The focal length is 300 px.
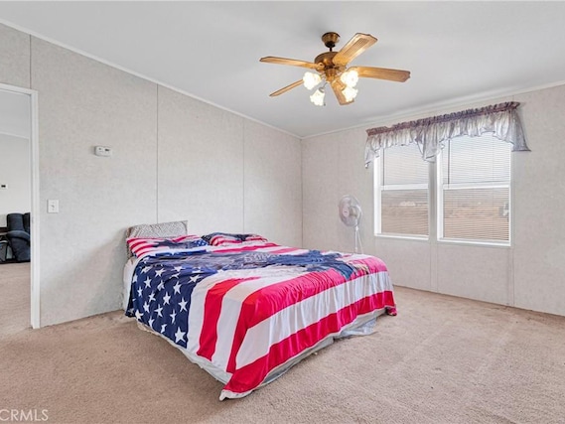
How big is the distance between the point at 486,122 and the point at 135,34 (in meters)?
3.75

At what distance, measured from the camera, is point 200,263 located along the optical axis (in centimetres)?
267

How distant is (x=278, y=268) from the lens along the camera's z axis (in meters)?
2.51

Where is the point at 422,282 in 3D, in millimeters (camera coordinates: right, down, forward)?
(1912, 961, 3978)

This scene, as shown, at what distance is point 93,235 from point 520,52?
4.40 metres

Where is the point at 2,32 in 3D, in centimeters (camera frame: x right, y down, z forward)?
(-240, -154, 265)

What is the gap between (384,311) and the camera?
307cm

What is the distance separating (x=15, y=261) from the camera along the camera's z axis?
588 cm

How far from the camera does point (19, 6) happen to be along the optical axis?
2.44m

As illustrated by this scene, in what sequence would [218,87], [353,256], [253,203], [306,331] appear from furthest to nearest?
[253,203] > [218,87] > [353,256] > [306,331]

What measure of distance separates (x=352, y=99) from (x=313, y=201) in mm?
3018

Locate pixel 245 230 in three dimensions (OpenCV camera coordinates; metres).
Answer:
(-0.57, 0.29, 4.64)

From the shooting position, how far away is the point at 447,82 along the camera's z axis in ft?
10.3

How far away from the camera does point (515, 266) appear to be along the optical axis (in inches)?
128

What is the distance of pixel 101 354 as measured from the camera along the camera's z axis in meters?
2.32

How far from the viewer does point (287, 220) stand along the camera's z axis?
17.4 feet

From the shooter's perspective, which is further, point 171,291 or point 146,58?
point 146,58

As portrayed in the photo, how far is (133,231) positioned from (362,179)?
10.6 ft

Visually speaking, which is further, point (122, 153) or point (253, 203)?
point (253, 203)

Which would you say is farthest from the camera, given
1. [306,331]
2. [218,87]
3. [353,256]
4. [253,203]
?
[253,203]

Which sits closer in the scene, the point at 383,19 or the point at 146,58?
the point at 383,19

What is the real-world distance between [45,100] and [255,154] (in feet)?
8.57

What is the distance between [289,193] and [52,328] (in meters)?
3.65
